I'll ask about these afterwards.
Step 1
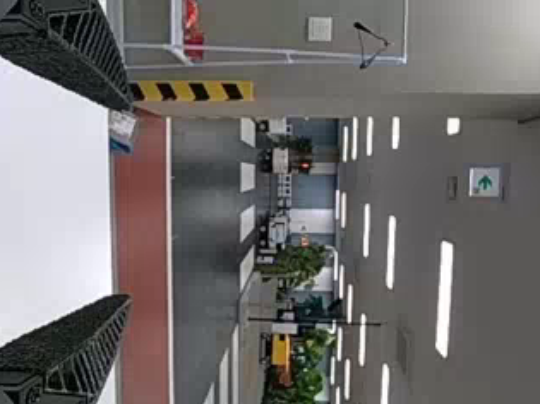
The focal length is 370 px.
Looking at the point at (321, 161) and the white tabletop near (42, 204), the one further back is the point at (321, 161).
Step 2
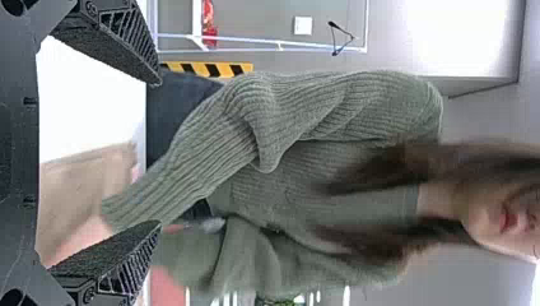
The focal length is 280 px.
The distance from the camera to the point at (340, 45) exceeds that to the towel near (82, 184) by 1.6 m.
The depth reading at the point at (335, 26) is 1.9 m.
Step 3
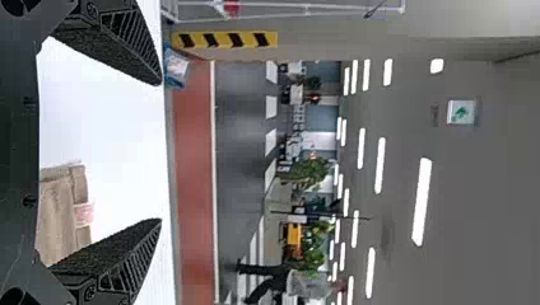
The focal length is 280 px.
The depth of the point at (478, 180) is 2.6 m.
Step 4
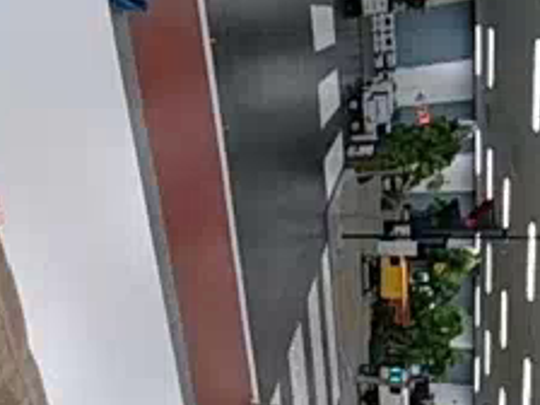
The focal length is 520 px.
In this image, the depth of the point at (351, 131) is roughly 9.6 m.
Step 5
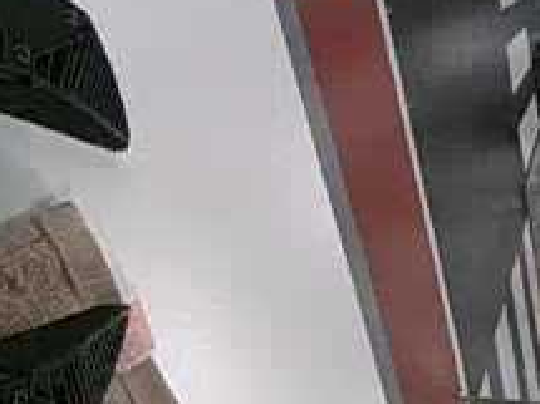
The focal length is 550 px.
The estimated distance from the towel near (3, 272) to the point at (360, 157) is 2.3 m.
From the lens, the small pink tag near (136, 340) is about 0.2 m away.
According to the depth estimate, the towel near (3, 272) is 0.2 m from the camera.
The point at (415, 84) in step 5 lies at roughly 3.2 m from the camera.
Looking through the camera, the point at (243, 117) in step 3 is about 4.6 m away.
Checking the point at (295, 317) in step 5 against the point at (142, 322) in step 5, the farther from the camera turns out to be the point at (295, 317) in step 5.
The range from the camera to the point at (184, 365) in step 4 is 2.5 m.
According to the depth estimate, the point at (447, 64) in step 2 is 1.9 m from the camera.
